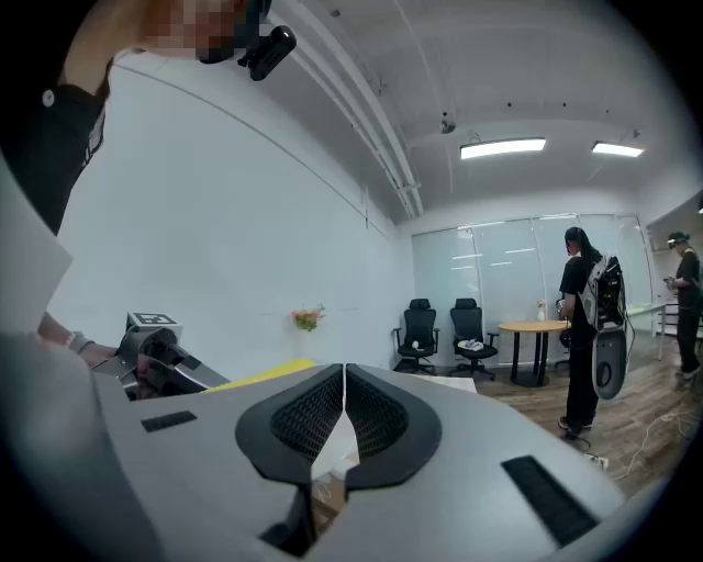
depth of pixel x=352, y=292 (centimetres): 156.7
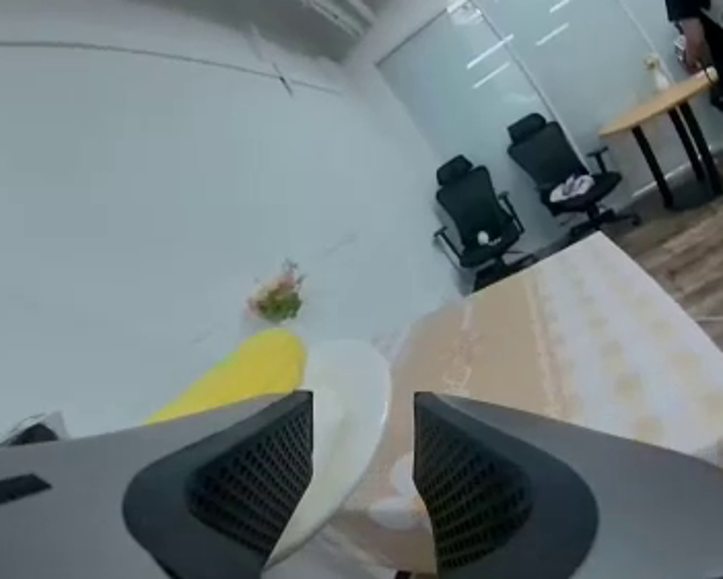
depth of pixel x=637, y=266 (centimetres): 43.6
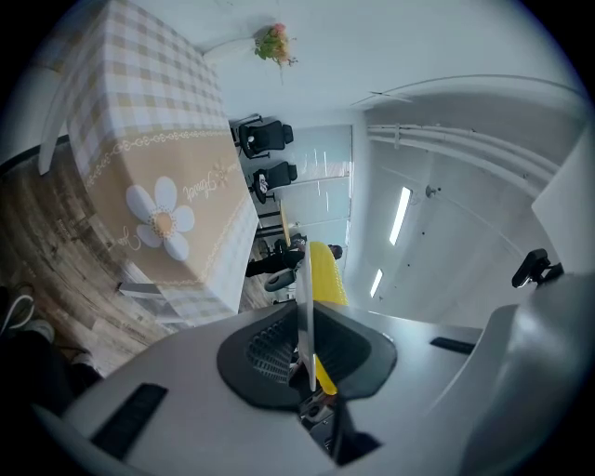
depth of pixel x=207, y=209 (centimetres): 37.0
